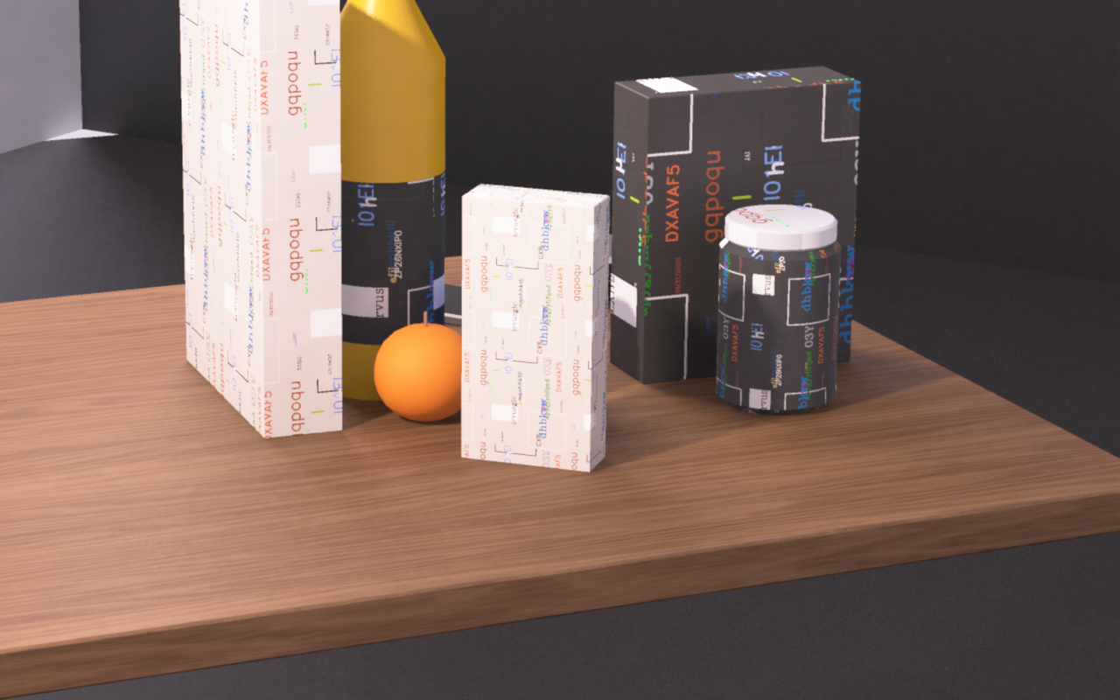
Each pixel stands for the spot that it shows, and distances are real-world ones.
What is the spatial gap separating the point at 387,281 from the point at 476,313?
0.145 m

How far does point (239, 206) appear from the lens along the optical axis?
7.390 ft

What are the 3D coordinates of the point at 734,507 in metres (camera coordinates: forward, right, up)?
(2.124, 0.110, -0.100)

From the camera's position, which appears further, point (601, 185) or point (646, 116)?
point (601, 185)

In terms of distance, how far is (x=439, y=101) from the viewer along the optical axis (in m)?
2.302

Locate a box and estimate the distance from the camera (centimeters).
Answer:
(705,177), 235.3 centimeters

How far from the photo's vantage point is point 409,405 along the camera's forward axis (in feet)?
7.426

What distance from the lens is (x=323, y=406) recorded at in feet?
7.401

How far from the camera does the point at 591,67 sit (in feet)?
20.942

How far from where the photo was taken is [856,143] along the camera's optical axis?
239.3cm

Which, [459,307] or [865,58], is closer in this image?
[459,307]

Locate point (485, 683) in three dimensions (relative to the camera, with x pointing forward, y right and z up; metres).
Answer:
(4.110, -0.091, -0.408)

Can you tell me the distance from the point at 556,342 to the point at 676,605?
7.352 ft

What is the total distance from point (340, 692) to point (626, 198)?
1.811 metres

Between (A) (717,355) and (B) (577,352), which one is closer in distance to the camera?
(B) (577,352)

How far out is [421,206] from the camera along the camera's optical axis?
2306 millimetres

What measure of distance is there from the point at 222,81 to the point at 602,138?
416.2 cm

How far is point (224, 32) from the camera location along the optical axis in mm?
2248
